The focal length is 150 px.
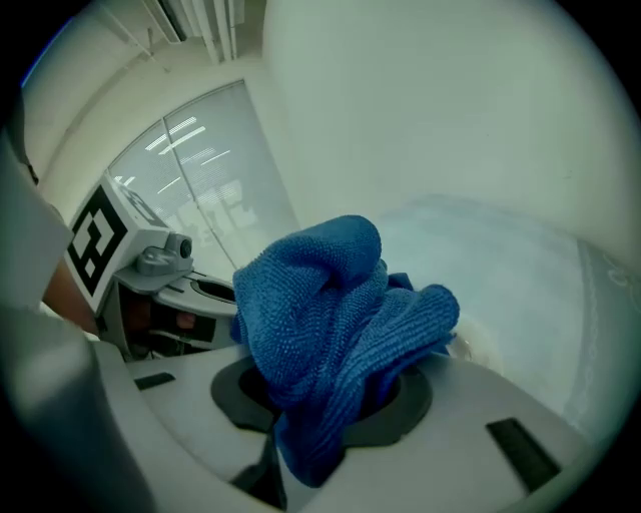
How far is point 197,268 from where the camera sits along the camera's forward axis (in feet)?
5.91

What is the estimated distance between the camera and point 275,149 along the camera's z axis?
4.933 feet

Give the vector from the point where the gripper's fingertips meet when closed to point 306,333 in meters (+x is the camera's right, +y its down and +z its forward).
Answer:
(0.001, -0.020, -0.046)

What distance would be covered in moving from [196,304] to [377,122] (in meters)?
0.70

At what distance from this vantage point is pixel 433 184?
1.217 feet

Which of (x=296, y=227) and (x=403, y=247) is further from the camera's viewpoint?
(x=296, y=227)

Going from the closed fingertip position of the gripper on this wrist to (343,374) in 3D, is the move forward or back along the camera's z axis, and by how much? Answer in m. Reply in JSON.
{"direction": "back", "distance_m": 0.048}

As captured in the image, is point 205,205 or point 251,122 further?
point 205,205

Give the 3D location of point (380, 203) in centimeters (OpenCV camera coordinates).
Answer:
(27.3, -24.2, 66.1)

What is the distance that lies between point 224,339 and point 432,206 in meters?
0.47

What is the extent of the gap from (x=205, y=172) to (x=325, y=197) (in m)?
1.49

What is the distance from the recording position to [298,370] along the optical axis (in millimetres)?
58

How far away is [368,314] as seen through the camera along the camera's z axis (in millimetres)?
69

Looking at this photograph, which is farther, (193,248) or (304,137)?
(193,248)

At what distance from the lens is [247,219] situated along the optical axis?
1759 millimetres

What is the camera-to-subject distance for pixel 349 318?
0.217ft

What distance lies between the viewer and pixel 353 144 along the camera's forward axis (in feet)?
2.05

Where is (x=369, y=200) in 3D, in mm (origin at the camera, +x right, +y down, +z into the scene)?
(241, -280, 727)

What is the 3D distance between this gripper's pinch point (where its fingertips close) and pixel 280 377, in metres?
0.05

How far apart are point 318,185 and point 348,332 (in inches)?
48.45

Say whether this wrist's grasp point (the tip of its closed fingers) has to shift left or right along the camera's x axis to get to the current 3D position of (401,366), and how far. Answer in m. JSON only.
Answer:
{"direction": "right", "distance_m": 0.043}

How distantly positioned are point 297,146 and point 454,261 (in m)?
1.51

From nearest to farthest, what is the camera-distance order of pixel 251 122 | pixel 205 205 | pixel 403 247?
pixel 403 247, pixel 251 122, pixel 205 205

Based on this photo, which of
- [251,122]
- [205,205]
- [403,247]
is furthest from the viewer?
[205,205]

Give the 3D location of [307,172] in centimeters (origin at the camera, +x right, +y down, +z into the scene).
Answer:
(-12.4, -74.3, 125.3)

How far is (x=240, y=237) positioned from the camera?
182.3 cm

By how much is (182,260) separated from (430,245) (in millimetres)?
338
